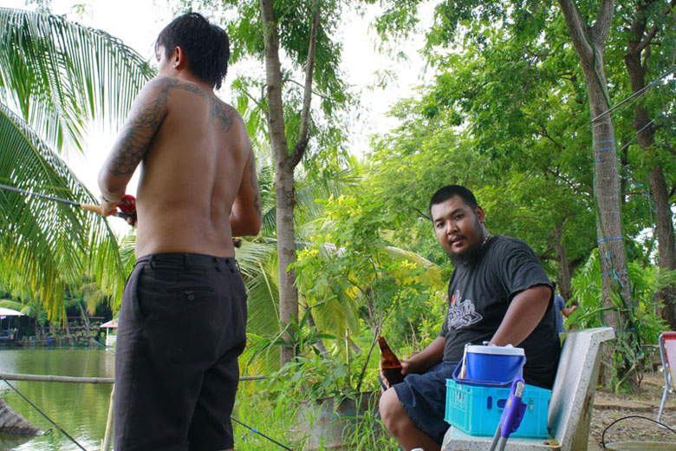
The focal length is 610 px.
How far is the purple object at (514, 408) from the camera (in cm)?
159.1
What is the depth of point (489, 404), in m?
2.117
